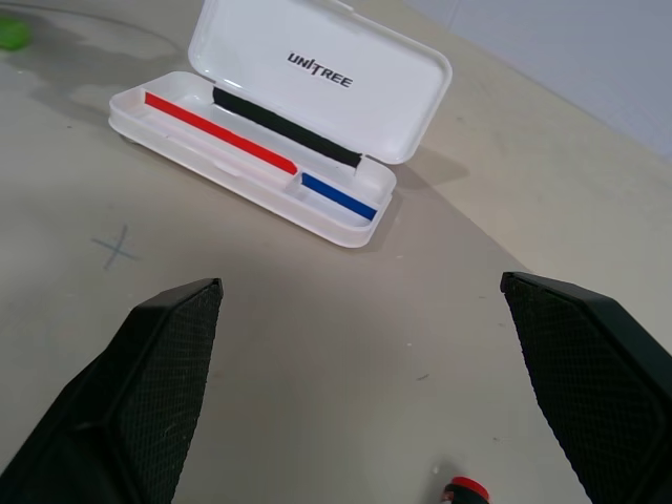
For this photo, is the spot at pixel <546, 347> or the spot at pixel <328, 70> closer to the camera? spot at pixel <546, 347>
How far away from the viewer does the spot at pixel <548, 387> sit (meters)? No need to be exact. 0.08
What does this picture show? An open white case with red, black and blue strips inside sits on a pale surface, with two dark gripper fingers in the foreground and a red-tipped object at the bottom edge.
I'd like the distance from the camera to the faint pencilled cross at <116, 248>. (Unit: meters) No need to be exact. 0.24
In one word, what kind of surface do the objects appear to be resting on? Tabletop
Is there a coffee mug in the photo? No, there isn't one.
